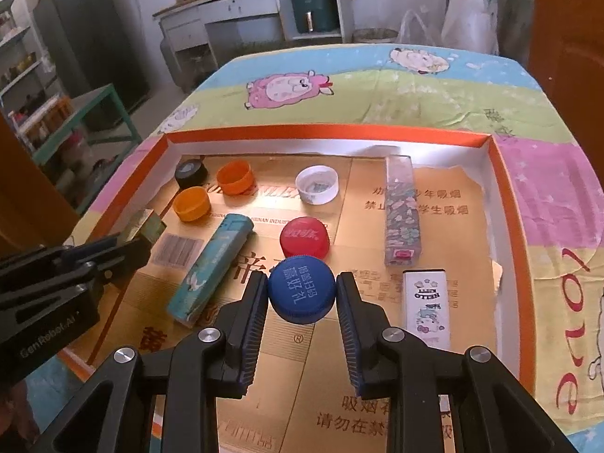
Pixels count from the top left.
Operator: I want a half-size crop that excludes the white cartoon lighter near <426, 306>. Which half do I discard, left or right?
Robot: right
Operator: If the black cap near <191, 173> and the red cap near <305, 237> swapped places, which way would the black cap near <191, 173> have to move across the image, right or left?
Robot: right
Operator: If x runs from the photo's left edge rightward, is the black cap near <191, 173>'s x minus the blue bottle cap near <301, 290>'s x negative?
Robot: yes
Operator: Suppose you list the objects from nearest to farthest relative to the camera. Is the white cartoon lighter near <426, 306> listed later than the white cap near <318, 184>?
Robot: no
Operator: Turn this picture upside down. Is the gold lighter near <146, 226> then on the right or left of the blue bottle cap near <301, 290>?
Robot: right
